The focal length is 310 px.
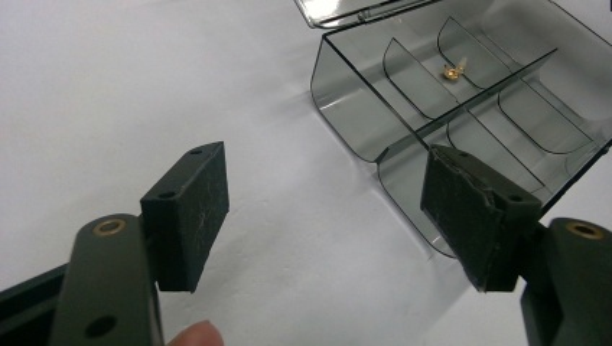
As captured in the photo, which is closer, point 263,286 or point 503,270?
point 503,270

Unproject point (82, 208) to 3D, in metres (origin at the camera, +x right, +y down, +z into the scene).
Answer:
(-0.097, 0.015, 0.134)

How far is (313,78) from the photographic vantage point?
174mm

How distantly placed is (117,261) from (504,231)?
84 mm

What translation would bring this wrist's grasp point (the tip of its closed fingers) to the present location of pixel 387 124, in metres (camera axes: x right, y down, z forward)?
(0.032, -0.017, 0.034)

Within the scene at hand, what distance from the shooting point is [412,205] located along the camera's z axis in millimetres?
159

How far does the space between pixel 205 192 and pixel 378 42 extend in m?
0.151

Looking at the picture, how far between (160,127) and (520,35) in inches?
10.37

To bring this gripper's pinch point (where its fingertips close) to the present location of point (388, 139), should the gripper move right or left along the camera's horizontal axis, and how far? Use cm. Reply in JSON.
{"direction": "right", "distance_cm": 3.4}

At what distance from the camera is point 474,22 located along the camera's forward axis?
0.831 feet

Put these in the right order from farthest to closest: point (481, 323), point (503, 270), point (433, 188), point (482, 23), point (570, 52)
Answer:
point (482, 23) > point (570, 52) > point (481, 323) > point (433, 188) > point (503, 270)

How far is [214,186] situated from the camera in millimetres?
93

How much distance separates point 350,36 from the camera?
165 millimetres

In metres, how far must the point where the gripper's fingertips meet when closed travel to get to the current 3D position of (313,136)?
0.071

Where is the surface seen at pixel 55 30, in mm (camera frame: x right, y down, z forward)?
(-141, -80, 175)

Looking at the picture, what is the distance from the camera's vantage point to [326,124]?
0.183 meters

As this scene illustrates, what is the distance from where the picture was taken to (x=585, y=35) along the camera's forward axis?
20.8cm

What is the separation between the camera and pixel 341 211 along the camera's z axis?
158 millimetres

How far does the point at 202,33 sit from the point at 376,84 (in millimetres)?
115

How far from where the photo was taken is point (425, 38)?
22.5cm

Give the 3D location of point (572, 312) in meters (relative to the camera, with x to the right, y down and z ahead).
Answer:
(0.044, 0.023, 0.052)

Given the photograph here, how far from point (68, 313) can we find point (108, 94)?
0.145m

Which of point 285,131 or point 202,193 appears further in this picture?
point 285,131

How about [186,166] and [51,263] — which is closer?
[186,166]

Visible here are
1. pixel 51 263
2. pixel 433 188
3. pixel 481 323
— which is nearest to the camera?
pixel 433 188

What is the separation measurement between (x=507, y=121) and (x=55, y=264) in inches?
10.39

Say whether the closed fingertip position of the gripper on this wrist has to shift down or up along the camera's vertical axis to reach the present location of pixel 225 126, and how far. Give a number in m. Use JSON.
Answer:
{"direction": "up", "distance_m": 0.021}
